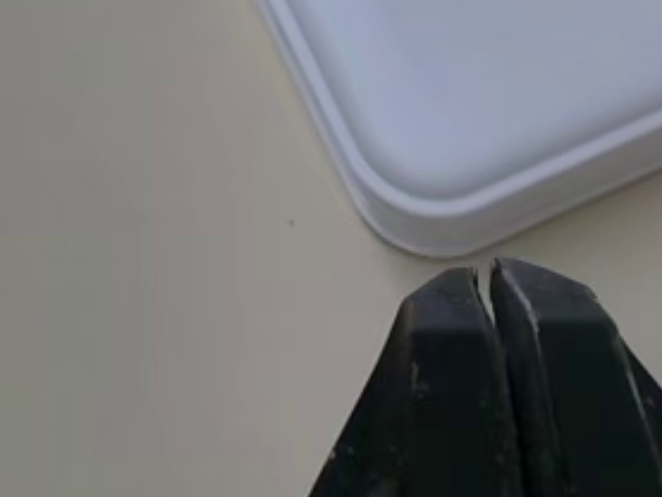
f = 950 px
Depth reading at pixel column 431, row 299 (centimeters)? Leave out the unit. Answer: 8.2
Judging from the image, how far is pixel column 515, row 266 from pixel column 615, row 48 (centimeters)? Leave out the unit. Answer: 8.1
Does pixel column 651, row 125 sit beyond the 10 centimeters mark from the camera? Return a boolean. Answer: true
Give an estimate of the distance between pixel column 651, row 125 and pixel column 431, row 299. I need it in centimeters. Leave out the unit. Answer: 9.0
